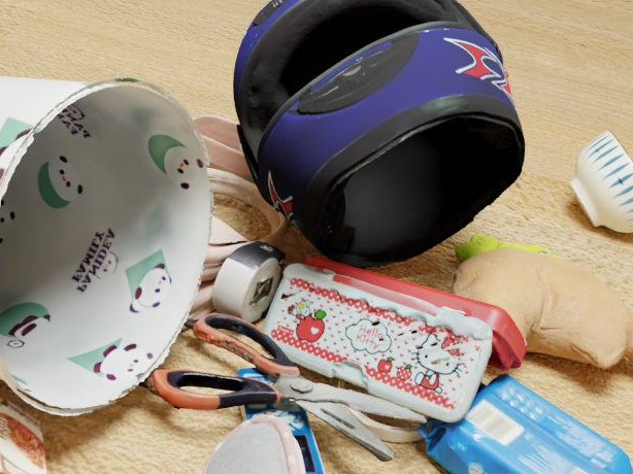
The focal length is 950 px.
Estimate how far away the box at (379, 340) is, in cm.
76.8
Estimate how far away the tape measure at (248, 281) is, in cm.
81.3
